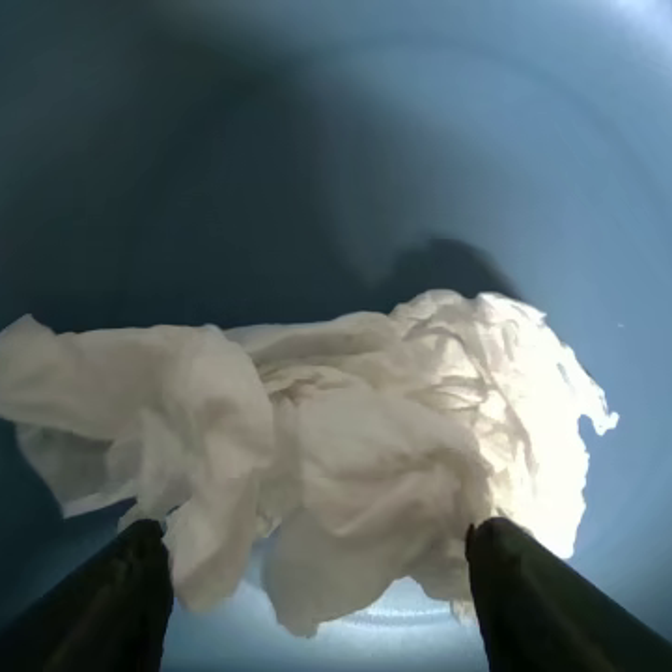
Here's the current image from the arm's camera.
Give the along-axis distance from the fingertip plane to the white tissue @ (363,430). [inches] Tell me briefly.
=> That'd be 0.4 inches.
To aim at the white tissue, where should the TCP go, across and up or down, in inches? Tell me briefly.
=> Roughly 0.3 inches to the right and 0.7 inches up.
